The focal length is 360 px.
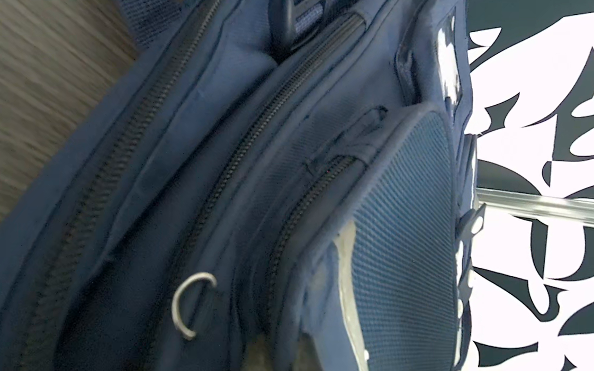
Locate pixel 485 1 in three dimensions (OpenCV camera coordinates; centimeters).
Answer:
(23.3, -21.4, 44.0)

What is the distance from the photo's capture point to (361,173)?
0.371ft

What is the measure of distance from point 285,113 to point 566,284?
0.857 m

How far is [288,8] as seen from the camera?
0.408 feet

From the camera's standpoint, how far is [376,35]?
5.62 inches

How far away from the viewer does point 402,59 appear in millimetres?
162

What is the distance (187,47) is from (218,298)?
0.067 m

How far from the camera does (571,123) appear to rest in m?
0.583

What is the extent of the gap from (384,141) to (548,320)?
80.8 cm

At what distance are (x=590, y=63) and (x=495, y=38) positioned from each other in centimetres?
12.1

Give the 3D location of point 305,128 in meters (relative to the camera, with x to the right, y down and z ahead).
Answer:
(0.002, -0.017, 0.111)

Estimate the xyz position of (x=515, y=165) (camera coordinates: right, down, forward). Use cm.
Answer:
(43.5, -4.0, 73.8)

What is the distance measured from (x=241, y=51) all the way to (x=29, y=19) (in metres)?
0.068

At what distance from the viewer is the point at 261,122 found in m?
0.103

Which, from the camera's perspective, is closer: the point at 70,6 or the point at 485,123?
the point at 70,6

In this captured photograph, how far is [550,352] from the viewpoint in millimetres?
722

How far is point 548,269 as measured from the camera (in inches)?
30.36

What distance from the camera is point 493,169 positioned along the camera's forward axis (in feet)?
2.545

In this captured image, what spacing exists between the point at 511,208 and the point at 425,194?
80.6cm
